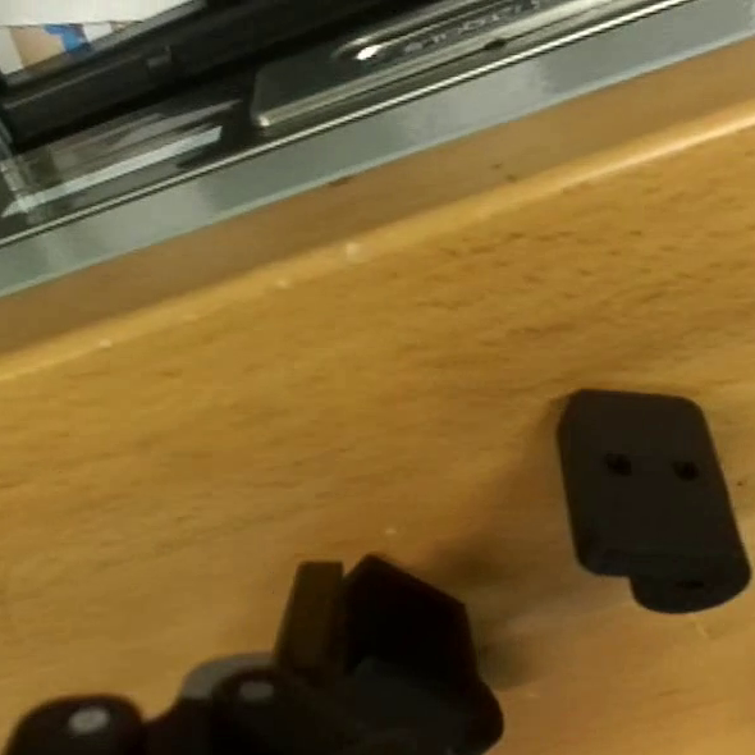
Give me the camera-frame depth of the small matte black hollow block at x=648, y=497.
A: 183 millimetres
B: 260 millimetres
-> A: 183 millimetres
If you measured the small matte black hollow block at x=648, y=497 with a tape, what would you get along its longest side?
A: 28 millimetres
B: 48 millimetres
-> B: 48 millimetres
